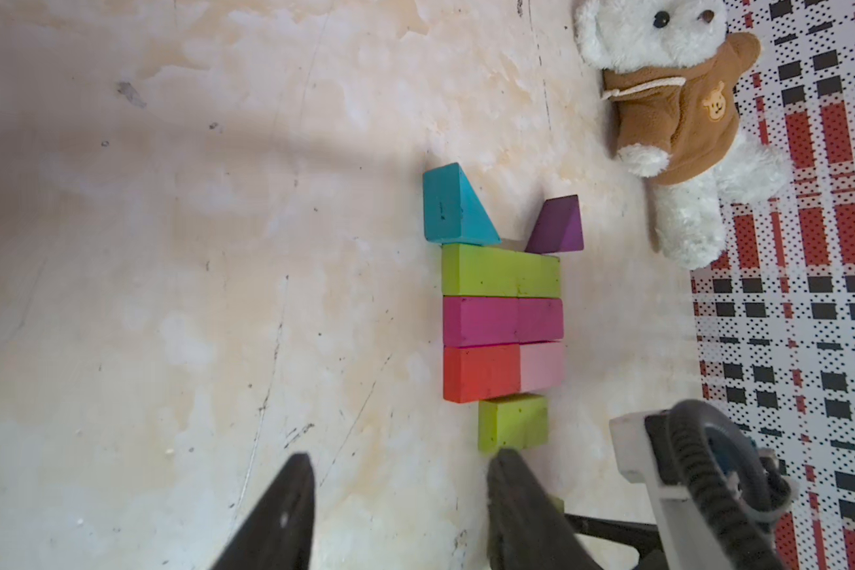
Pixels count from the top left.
The fingertips would draw even with the lime brick seen at (513, 425) after a forward move of 14 centimeters.
Relative to my fingers, the lime brick seen at (513, 425) is on my right.
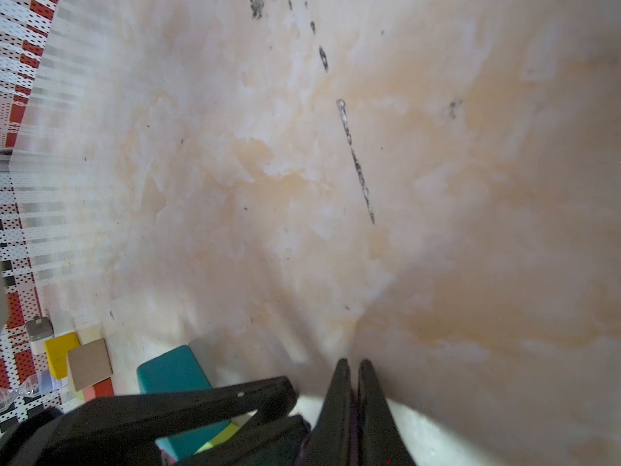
The fingertips would draw even with the thin dark scratch seen at (341, 102) after a forward move of 4 centimeters.
